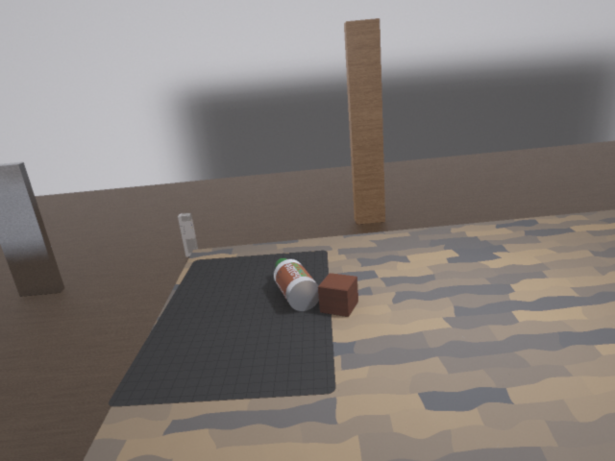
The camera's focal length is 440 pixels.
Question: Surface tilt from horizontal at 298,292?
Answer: Approx. 90°

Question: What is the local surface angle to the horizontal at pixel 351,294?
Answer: Approx. 90°

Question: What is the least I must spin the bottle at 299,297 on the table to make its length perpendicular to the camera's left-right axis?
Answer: Approx. 17°

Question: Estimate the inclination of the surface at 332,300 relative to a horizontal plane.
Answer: Approx. 90°

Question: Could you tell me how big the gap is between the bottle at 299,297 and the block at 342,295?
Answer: Approx. 0.5 centimetres

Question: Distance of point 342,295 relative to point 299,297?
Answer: Approx. 7.6 centimetres

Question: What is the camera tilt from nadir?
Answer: Approx. 69°

